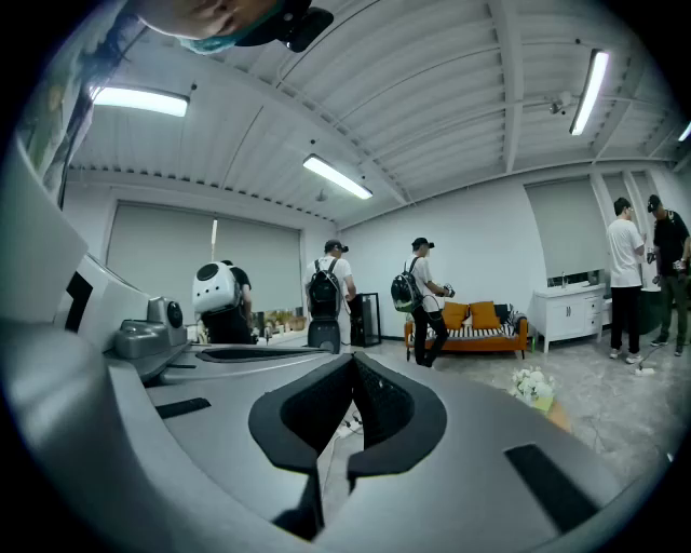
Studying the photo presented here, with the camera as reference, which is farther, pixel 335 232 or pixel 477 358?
pixel 335 232

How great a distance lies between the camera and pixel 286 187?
7.962 ft

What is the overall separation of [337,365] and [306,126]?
2.144 meters

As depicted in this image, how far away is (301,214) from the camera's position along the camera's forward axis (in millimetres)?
3307

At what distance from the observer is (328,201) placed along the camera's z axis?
3042mm

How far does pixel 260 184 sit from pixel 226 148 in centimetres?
84.5

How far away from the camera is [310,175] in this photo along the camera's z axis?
2.216 metres

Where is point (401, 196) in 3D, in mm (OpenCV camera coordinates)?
(865, -1410, 2686)

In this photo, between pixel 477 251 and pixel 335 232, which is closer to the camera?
pixel 477 251

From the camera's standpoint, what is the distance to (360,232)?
3.658 meters

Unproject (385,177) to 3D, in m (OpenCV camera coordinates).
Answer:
(0.516, -1.505, 2.280)

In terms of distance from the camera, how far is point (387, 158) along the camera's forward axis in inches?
76.79

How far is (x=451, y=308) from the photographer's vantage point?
7.695 ft

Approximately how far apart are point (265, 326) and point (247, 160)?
2650mm

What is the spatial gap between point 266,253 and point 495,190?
4.258m

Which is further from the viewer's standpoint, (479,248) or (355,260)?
(355,260)

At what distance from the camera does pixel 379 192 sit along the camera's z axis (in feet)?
9.318

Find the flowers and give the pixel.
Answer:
[530, 383]
